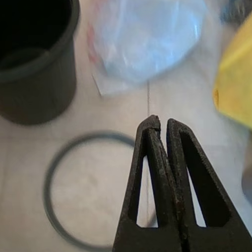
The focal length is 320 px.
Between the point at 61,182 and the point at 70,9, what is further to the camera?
the point at 61,182

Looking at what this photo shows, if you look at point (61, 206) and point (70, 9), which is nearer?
point (70, 9)

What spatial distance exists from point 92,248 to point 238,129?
420 mm

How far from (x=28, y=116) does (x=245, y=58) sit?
447mm

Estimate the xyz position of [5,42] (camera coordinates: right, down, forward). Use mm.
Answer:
(-268, -183, 730)

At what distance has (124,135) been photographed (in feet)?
2.361

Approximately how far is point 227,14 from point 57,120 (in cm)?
49.8

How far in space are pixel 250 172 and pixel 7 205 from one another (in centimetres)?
51.0

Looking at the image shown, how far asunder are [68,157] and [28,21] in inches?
11.77

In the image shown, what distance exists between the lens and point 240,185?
70.1 cm

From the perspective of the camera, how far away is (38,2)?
0.637m

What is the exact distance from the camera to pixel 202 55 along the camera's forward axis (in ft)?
2.595

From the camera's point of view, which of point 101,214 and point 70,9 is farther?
point 101,214

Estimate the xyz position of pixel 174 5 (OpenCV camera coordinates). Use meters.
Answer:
(0.088, -0.220, 0.593)

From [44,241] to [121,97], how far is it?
35.3cm

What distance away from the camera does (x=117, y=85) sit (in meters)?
0.750

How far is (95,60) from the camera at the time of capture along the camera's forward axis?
76.9 cm

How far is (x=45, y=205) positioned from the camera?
0.666 m

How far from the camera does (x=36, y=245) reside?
64.1cm

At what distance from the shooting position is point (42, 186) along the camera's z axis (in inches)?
26.69

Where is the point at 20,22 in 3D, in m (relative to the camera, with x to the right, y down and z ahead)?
(-0.222, -0.219, 0.695)
